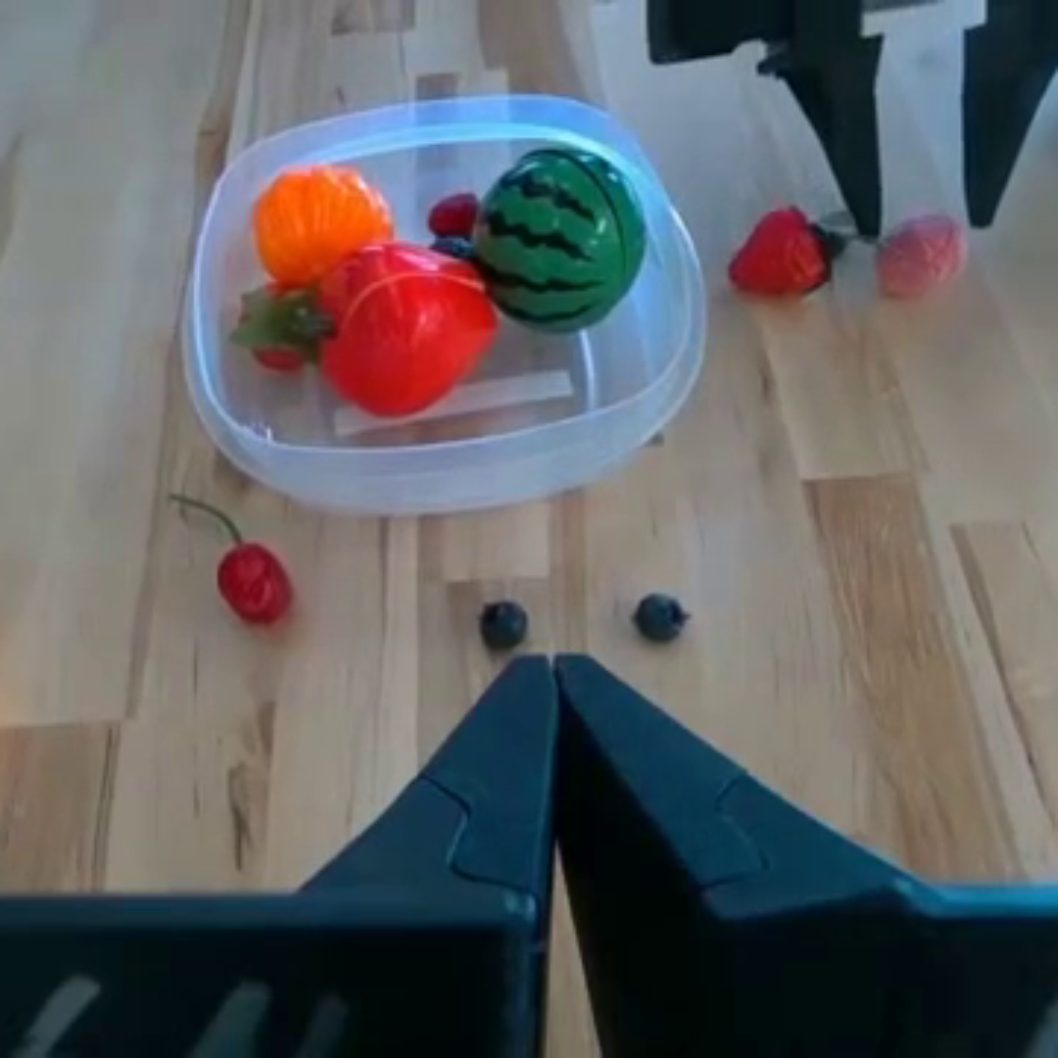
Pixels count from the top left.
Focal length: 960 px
Prompt: Measured lengthwise in real life, which is shorter, the toy watermelon or the berry?
[A] the berry
[B] the toy watermelon
Response: A

Prompt: Which direction in the image, down or up, should the berry be moved toward the cherry?
[A] up
[B] down
Response: B

Prompt: Left or right: which way does the berry travel to reach the cherry in this shot?
[A] right
[B] left
Response: B

Prompt: Someone wants to drag the berry to the toy watermelon. Do they drag it right or left in the picture?
[A] left
[B] right
Response: A

